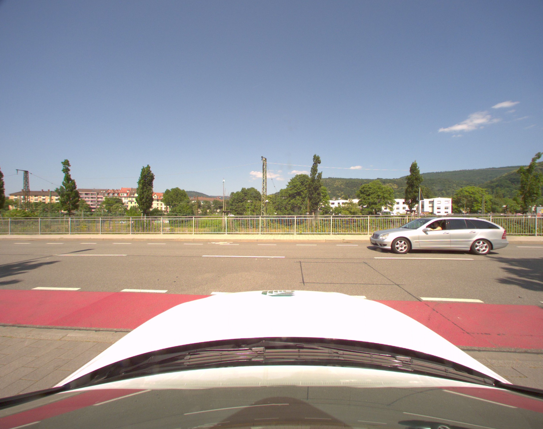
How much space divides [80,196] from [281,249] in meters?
20.4

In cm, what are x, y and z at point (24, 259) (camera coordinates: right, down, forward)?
(-892, 163, 722)

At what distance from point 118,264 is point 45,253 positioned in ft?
15.6

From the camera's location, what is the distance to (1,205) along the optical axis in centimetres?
1831

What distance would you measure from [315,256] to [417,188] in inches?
468

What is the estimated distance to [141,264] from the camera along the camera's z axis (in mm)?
6295

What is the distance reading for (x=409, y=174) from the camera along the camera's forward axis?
596 inches

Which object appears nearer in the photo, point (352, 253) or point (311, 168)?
point (352, 253)

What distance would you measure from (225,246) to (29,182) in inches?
2127

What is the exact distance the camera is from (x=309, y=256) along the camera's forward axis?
7.13 metres

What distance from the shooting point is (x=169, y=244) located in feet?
35.2

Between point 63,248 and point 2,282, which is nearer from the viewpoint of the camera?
point 2,282

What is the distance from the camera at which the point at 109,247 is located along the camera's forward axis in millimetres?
9931

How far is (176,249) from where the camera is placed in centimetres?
887

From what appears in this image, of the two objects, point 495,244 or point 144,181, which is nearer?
point 495,244

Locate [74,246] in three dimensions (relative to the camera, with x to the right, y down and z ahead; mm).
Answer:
(-10150, 1657, 10273)

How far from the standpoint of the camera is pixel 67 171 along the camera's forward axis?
1731cm

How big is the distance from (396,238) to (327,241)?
4.38 meters

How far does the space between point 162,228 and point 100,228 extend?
4243mm

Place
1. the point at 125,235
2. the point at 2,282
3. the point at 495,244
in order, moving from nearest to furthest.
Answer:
the point at 2,282 < the point at 495,244 < the point at 125,235

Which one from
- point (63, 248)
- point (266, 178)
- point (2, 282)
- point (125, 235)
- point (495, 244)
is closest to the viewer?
point (2, 282)

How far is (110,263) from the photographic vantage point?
6.41 m

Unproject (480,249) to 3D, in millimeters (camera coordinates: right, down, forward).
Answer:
(7478, 1314, 7416)
